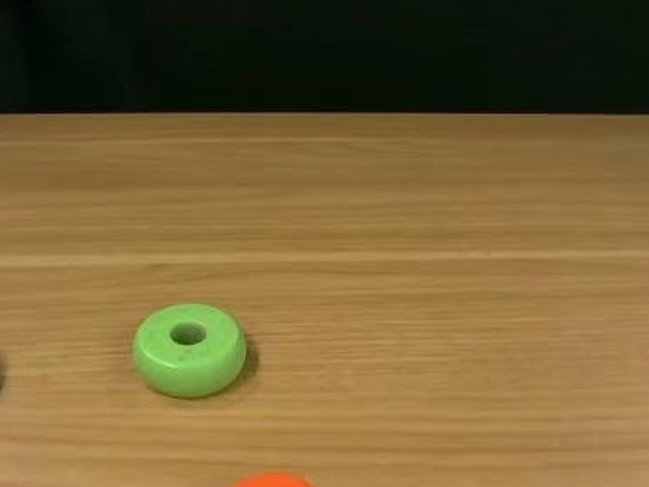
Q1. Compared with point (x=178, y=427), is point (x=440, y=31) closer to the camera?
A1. no

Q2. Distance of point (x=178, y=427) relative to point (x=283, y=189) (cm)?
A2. 23.4 centimetres

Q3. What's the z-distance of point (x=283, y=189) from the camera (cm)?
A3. 49.3 centimetres

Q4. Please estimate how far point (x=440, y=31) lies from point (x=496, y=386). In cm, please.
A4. 45.7 centimetres

